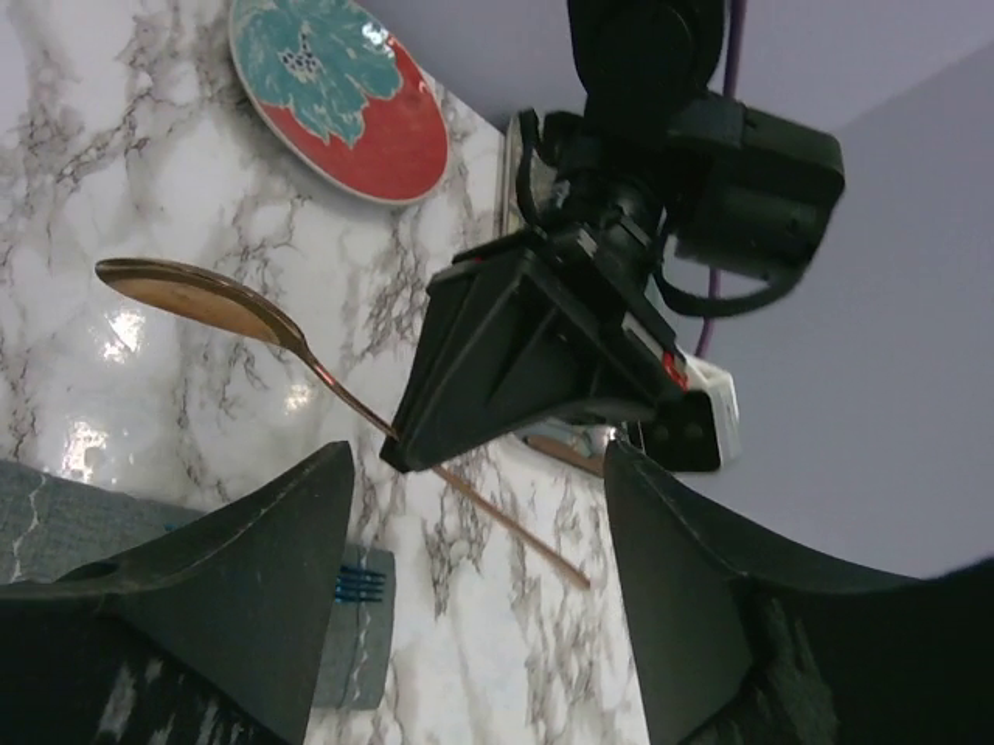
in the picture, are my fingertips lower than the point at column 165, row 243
Yes.
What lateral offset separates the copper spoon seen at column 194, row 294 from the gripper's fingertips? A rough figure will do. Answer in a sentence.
Relative to the jaws, the side-to-side position of the copper spoon seen at column 194, row 294 is 7 centimeters left.
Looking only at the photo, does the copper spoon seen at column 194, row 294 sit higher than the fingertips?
Yes.
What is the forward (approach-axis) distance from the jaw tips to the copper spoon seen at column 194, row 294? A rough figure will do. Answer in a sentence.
Looking down the gripper's axis, the fingertips are behind the copper spoon seen at column 194, row 294 by 4 centimeters.
